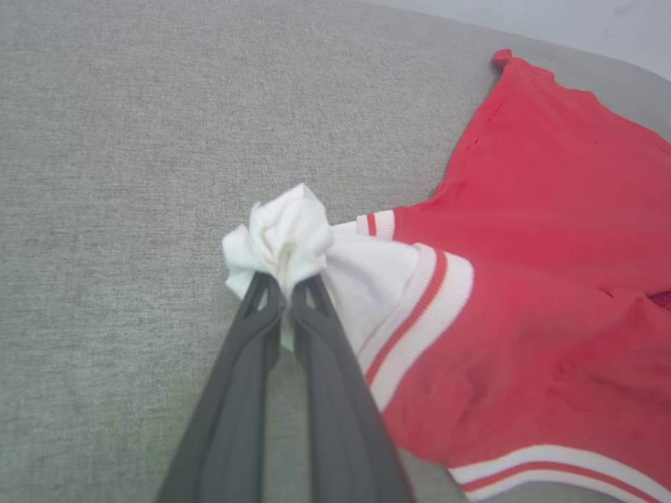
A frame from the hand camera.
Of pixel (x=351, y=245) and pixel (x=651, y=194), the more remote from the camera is pixel (x=651, y=194).
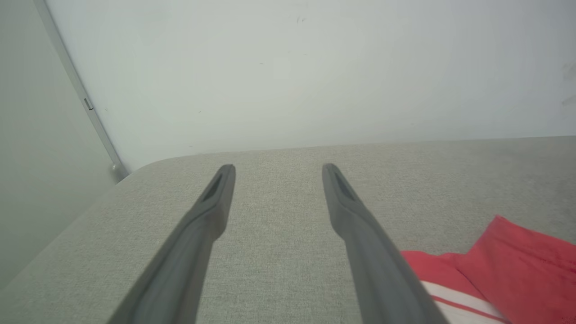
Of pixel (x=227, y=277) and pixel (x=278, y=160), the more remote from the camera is pixel (x=278, y=160).
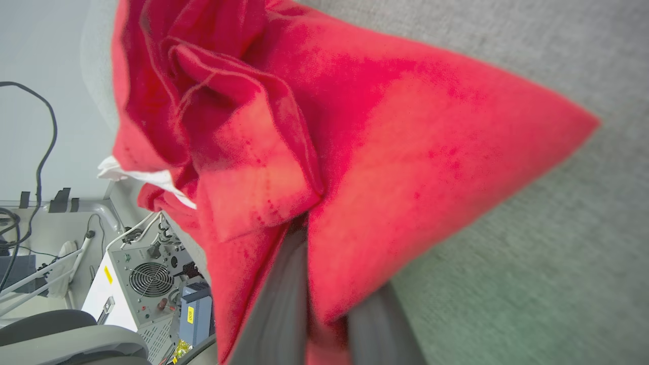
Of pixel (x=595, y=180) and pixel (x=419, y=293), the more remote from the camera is pixel (x=419, y=293).
